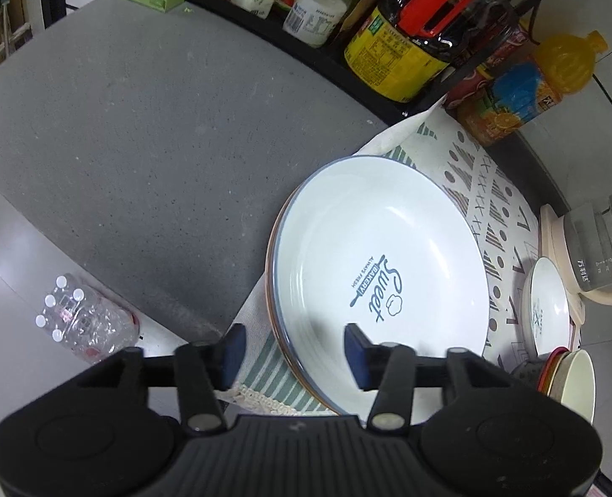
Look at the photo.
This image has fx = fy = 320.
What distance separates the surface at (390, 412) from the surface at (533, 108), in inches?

18.1 inches

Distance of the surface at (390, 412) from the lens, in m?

0.063 metres

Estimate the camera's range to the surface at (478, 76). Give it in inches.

13.7 inches

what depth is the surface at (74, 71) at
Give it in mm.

202 millimetres

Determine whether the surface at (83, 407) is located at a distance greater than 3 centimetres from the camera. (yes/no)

yes

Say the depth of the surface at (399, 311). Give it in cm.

25.4 centimetres

